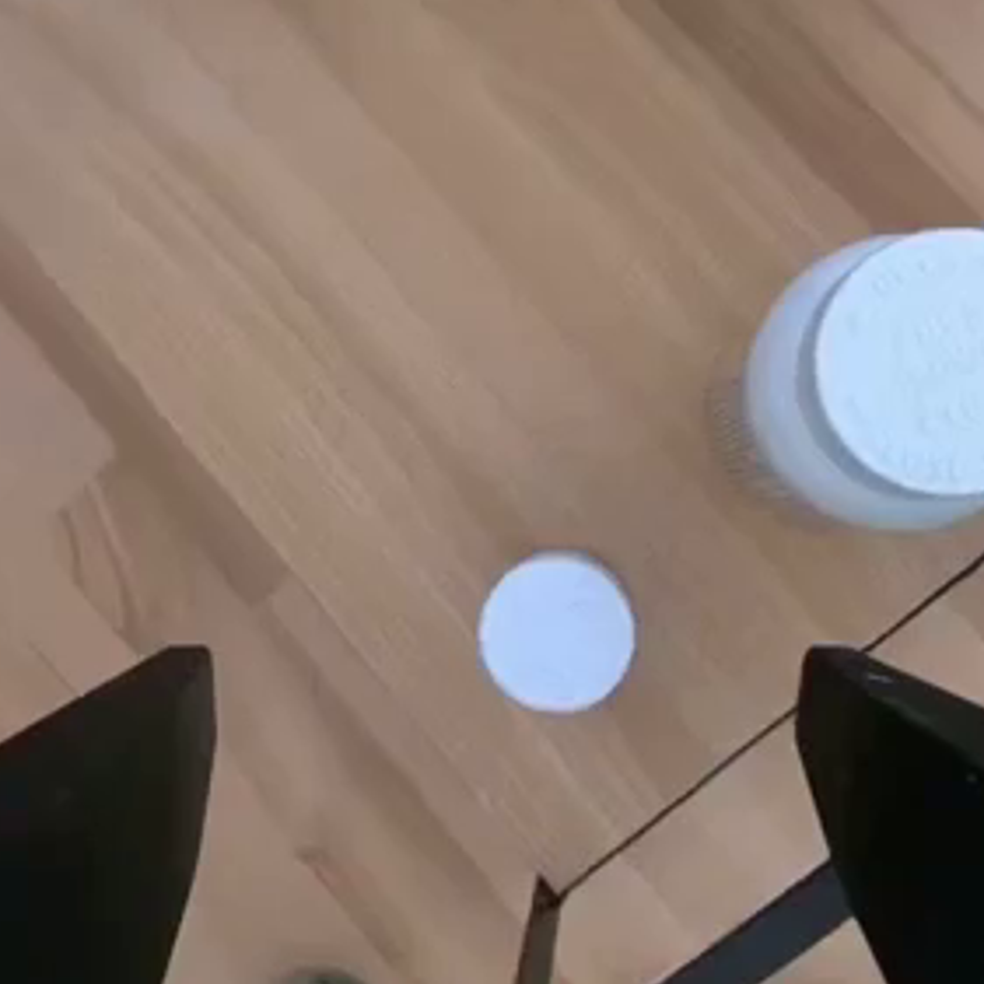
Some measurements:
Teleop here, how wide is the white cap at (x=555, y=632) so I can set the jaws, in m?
~0.038m

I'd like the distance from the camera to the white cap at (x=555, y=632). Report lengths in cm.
~27.9cm

